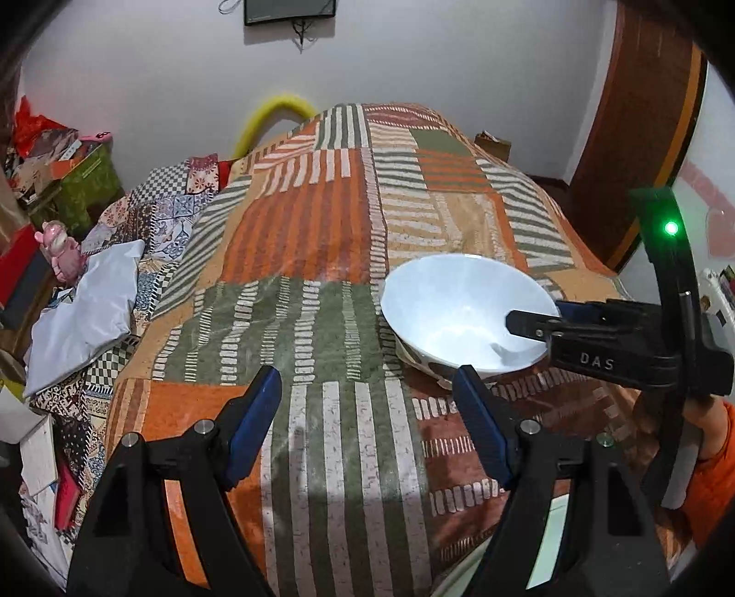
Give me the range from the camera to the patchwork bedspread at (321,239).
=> 303 millimeters
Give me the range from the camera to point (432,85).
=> 1161 millimeters
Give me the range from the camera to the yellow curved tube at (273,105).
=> 1075 millimeters
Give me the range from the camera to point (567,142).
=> 1542 millimeters
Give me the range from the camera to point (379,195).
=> 374 millimeters
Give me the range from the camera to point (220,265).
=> 290 millimeters
